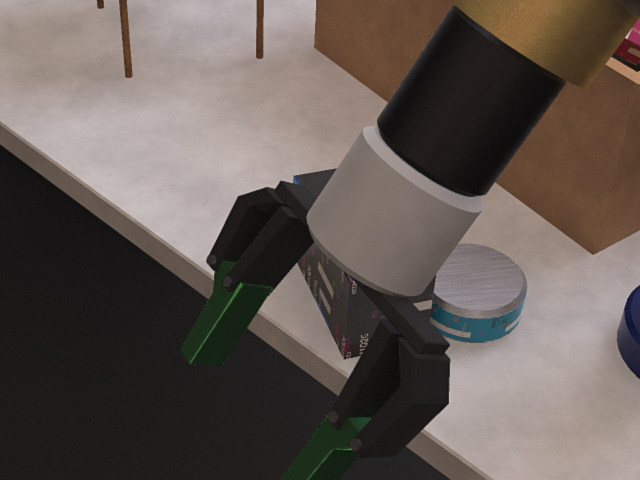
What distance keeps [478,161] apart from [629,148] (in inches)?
20.17

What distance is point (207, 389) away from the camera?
1.92 meters

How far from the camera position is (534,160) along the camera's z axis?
3.167 feet

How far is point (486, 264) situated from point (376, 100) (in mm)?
292

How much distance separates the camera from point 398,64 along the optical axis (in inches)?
42.33

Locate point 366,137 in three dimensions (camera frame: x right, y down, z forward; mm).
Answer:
(18, -39, 424)

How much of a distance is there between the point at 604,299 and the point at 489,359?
12.4 centimetres

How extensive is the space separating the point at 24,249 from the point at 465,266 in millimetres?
1469

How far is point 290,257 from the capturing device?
0.48m

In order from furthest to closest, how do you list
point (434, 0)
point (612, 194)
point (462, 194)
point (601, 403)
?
1. point (434, 0)
2. point (612, 194)
3. point (601, 403)
4. point (462, 194)

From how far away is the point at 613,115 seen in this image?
871 millimetres

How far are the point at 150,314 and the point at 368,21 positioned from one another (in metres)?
1.09

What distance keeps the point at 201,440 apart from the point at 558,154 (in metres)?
1.06

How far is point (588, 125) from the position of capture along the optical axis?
89.7 centimetres

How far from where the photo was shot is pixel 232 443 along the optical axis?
6.020 ft

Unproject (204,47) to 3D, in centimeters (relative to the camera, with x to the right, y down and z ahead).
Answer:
(-12.1, -20.2, 117.8)

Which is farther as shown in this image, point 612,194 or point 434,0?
point 434,0

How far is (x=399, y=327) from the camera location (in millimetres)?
424

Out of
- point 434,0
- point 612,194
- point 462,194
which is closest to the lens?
point 462,194

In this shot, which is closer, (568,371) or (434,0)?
(568,371)

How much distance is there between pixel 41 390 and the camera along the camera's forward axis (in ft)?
6.25

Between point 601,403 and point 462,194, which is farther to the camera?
point 601,403

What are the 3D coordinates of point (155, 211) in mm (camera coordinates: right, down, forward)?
(-142, -25, 968)
